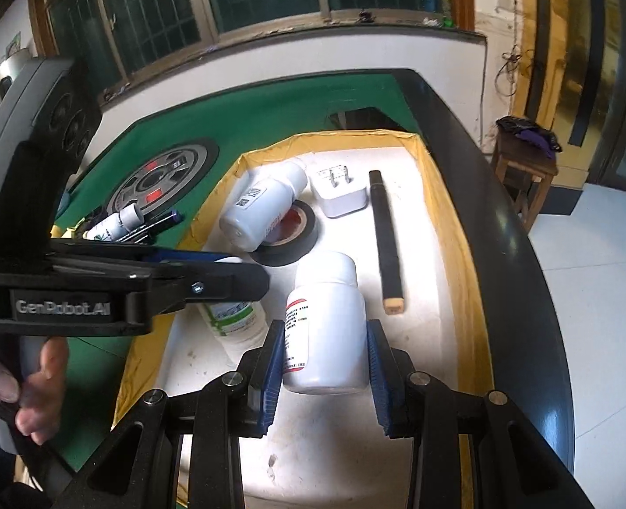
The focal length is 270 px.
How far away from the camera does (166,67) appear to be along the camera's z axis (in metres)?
1.084

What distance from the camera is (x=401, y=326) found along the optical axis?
0.161 m

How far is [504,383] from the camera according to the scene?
123 mm

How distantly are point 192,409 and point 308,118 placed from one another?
423 millimetres

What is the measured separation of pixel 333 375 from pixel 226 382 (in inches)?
1.54

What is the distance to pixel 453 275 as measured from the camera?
153 mm

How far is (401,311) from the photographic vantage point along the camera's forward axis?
0.165 meters

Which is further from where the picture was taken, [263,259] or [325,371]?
[263,259]

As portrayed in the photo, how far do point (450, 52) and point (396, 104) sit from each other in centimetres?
103.1

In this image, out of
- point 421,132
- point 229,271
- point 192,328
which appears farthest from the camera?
point 421,132

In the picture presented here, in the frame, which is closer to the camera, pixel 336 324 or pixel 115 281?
pixel 115 281

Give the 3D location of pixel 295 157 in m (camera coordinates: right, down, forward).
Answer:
(-0.018, -0.100, 0.265)

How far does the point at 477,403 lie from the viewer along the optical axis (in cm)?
6.5

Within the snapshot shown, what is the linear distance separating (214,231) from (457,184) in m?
0.242

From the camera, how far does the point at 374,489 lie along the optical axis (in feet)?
0.332

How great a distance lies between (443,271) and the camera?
0.564 ft

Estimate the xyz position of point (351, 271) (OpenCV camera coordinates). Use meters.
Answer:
(0.018, 0.008, 0.126)

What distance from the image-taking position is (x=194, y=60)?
1.038 metres

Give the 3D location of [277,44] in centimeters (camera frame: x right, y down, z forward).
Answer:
(-17.6, -100.2, 99.5)

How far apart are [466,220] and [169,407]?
24.6cm

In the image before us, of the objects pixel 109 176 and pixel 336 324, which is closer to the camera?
pixel 336 324

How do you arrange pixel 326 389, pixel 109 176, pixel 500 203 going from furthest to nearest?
1. pixel 109 176
2. pixel 500 203
3. pixel 326 389

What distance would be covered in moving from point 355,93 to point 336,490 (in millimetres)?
563
